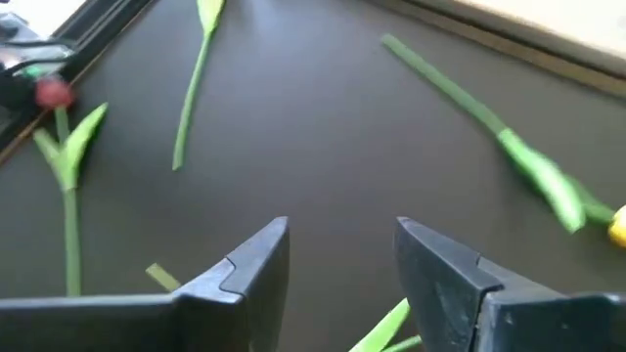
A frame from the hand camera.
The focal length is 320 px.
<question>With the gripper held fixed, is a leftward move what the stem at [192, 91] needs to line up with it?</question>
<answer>no</answer>
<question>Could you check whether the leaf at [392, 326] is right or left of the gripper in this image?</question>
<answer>right</answer>
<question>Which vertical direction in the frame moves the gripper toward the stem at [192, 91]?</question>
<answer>up</answer>
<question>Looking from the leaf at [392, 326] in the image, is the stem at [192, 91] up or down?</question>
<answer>up</answer>
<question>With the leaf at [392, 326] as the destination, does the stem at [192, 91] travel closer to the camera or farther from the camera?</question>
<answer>closer</answer>
